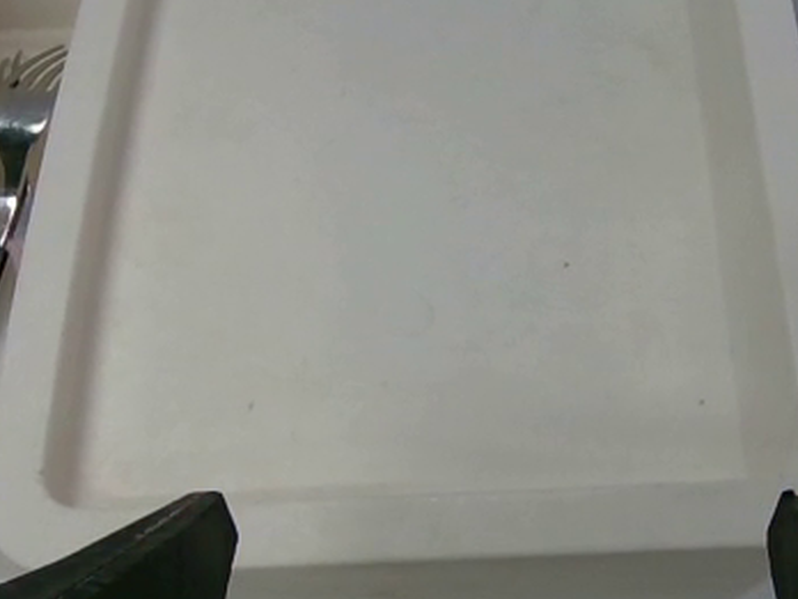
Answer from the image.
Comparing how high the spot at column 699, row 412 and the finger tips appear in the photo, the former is higher.
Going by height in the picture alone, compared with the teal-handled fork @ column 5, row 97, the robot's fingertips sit lower.
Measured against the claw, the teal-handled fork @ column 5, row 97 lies left.
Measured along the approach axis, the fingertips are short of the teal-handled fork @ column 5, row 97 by 8 inches.
